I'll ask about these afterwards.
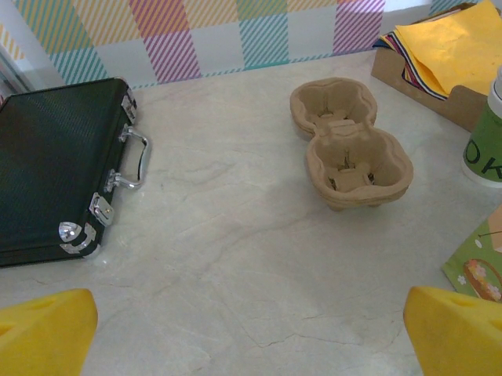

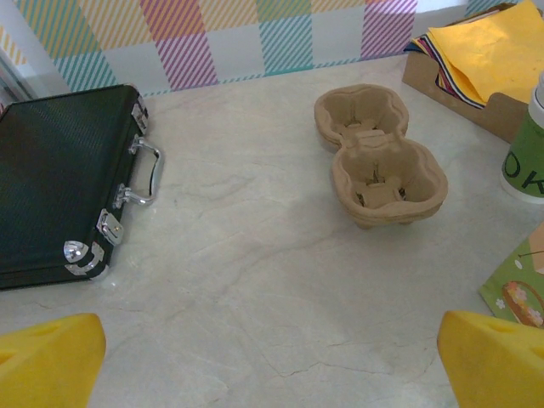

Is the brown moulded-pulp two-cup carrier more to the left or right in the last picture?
right
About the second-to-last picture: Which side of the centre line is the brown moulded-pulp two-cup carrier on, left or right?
right
